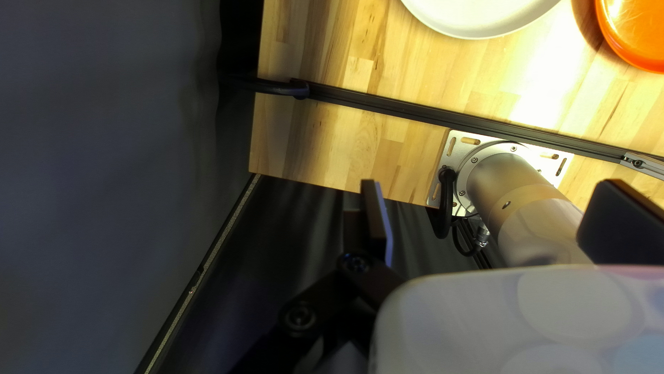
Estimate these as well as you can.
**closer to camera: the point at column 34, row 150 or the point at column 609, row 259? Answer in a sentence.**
Of the point at column 34, row 150 and the point at column 609, row 259, the shallower in depth is the point at column 609, row 259.

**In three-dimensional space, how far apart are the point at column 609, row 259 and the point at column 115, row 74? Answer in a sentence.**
Taking depth into account, the point at column 609, row 259 and the point at column 115, row 74 are 0.427 metres apart.

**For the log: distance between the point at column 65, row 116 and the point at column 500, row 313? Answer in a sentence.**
As the crow flies, the point at column 65, row 116 to the point at column 500, row 313 is 0.377 metres.

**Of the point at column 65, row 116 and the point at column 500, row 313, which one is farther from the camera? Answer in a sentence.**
Between the point at column 500, row 313 and the point at column 65, row 116, the object deeper in the scene is the point at column 65, row 116.

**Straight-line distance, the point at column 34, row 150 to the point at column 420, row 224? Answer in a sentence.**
From the point at column 34, row 150 to the point at column 420, row 224 it is 0.814 metres.

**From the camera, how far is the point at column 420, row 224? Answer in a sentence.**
The distance from the camera to the point at column 420, row 224 comes out to 0.954 metres.

